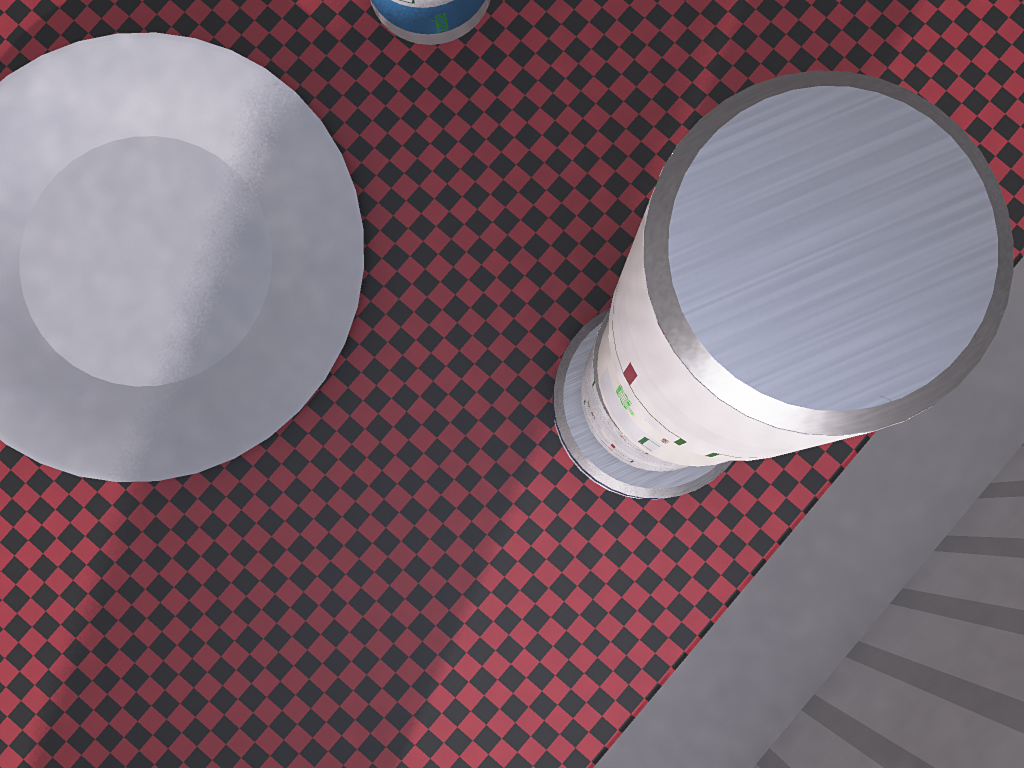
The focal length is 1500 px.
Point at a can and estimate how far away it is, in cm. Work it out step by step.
Pixel: (810, 269)
Endpoints: (646, 211), (990, 343)
Apparent size = √((990 - 646)² + (343 - 211)²) = 368 px
True size ≈ 6.5 cm
Distance from the camera = focal length · true size / apparent size = 1500 · 6.5 / 368 = 26.5 cm
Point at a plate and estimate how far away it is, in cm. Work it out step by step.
Pixel: (165, 256)
Endpoints: (182, 36), (182, 475)
Apparent size = 475 - 36 = 439 px
True size ≈ 19.3 cm
Distance from the camera = focal length · true size / apparent size = 1500 · 19.3 / 439 = 65.9 cm
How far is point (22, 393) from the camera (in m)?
0.65
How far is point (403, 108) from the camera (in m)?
0.68
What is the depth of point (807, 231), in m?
0.26
